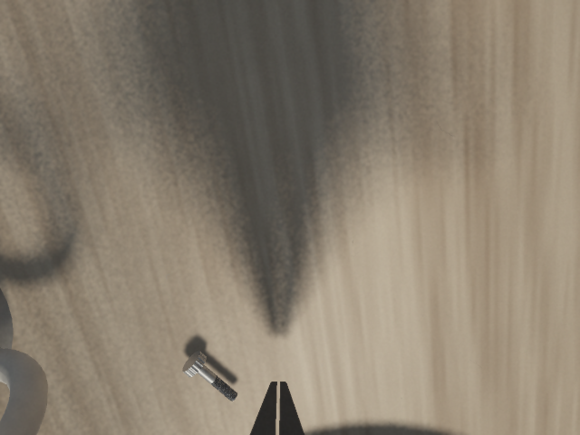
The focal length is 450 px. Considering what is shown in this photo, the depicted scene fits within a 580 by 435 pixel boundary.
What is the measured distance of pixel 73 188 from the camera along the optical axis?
0.153 m

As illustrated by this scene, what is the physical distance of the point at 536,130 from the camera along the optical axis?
14.7cm

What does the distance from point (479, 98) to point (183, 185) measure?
3.94 inches

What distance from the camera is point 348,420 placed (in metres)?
0.187

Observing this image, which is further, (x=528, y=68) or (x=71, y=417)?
(x=71, y=417)

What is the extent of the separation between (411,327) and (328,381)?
0.040 meters

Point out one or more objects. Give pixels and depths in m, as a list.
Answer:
- bolt (198, 367): 0.167 m

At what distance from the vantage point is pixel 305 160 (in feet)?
0.492

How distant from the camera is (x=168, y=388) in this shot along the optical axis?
0.181m

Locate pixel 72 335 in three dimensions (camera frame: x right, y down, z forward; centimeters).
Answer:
(-8.3, 4.5, 17.2)

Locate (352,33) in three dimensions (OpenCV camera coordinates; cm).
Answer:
(1.9, -5.5, 13.7)

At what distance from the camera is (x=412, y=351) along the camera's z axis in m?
0.176

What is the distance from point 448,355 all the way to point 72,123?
6.25 inches

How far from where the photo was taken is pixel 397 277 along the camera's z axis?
16.5cm

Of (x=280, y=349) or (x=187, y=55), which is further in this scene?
(x=280, y=349)

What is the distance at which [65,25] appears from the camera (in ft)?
0.446

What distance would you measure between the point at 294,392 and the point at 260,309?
0.040 m
